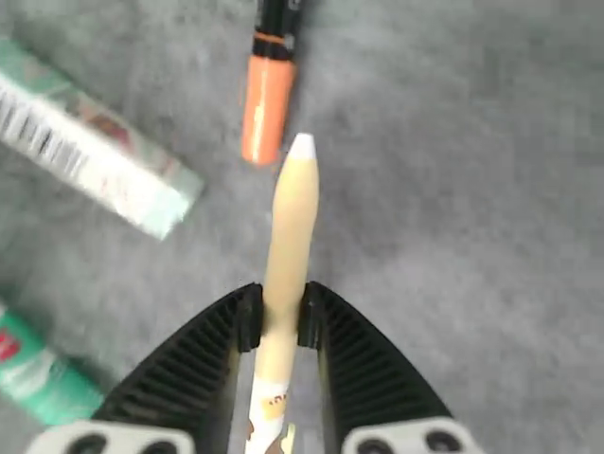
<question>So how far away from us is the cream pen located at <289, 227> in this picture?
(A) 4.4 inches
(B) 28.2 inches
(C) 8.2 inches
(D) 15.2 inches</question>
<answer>(A)</answer>
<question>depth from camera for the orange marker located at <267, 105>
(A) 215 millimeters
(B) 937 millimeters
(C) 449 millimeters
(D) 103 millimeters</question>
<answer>(D)</answer>
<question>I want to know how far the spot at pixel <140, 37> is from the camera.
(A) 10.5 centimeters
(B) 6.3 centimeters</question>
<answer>(A)</answer>
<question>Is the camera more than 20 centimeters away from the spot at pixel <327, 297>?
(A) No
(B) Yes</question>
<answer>(A)</answer>
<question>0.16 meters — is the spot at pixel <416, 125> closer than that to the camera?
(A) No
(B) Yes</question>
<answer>(B)</answer>
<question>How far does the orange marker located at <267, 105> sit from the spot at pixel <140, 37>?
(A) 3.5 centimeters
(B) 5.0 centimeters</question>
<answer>(A)</answer>
